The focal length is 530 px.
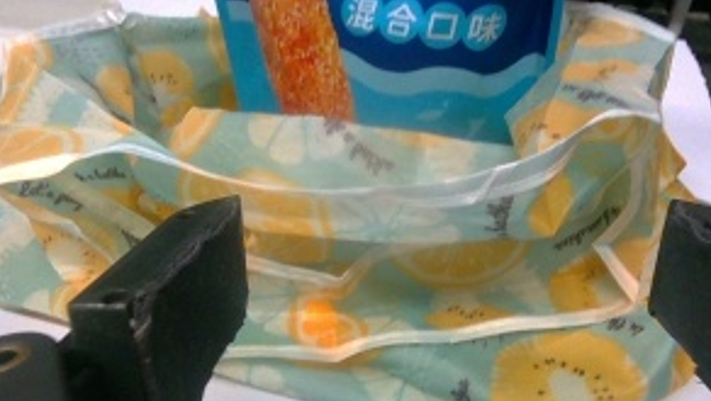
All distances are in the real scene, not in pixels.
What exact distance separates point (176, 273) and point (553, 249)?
14.3 centimetres

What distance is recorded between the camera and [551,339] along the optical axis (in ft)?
0.559

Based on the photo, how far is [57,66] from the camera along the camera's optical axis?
19.5cm

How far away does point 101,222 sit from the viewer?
0.579 feet

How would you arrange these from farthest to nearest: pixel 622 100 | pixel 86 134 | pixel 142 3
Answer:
1. pixel 142 3
2. pixel 86 134
3. pixel 622 100

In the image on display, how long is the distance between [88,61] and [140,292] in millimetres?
177

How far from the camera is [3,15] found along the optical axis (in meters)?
0.434

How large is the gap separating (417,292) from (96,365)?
0.452ft

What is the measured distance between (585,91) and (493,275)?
0.239 feet

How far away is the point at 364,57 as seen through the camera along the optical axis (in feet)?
0.653

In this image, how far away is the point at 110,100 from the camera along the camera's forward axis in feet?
0.654

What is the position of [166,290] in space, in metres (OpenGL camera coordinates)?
(-0.024, -0.012, -0.071)

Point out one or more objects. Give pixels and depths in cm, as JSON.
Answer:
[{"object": "cloth bag", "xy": [368, 266], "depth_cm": 18.2}]

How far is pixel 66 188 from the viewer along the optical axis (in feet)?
0.518

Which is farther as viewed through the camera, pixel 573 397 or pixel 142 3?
pixel 142 3

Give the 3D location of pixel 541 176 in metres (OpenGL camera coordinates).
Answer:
(0.044, 0.006, -0.123)

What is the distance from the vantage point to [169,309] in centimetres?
7.2

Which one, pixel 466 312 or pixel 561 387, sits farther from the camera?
pixel 466 312
